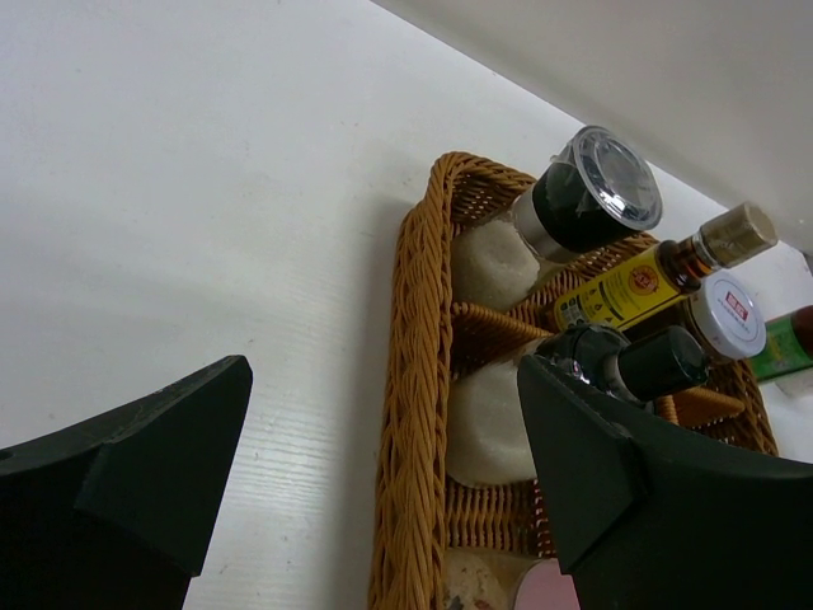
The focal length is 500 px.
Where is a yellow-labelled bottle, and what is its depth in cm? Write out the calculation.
Position in the image: (665, 273)
Edge pixels: (648, 249), (675, 302)
Span in the image = sqrt((675 - 648)**2 + (302 - 249)**2) = 59 px
Real span ~ 3.6 cm
Depth = focal length * real span / span in the image = 500 * 3.6 / 59 = 30.5 cm
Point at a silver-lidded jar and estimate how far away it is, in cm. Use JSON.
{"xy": [597, 196], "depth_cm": 23.6}
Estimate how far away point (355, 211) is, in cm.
34.3
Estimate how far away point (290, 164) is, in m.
0.333
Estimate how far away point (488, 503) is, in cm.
28.7
